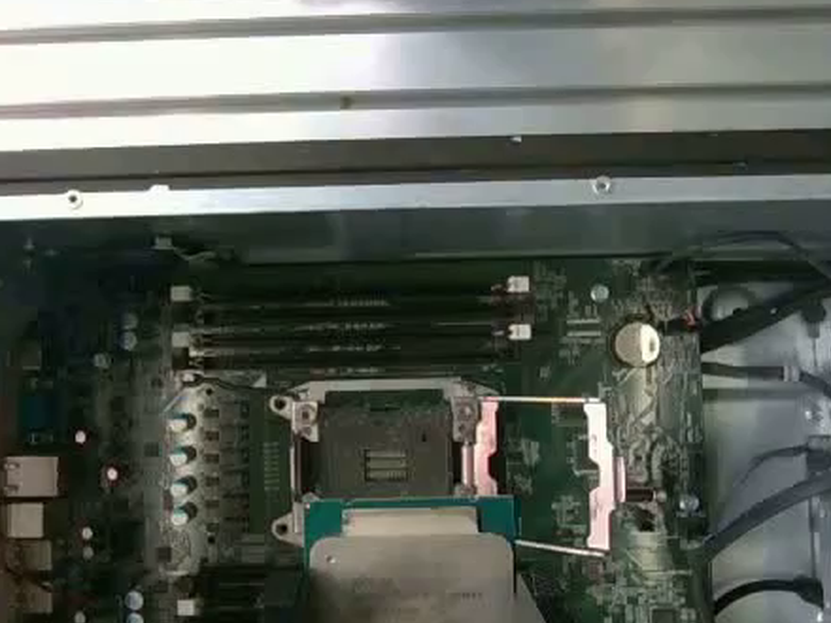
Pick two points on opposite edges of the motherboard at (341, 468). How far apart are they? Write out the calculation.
Actual size: about 28.1 cm
Edges: (59, 468), (701, 468)
Size in pixels = 701 - 59 = 642 px
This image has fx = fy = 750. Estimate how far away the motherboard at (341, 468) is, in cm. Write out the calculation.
Distance from the camera = focal length * actual size / size in pixels = 750 * 28.1 / 642 = 32.8 cm
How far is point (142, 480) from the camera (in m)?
0.34
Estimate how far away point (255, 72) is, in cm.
37.6
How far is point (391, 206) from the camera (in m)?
0.20
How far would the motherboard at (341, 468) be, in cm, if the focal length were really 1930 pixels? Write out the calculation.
Distance from the camera = focal length * actual size / size in pixels = 1930 * 28.1 / 642 = 84.5 cm
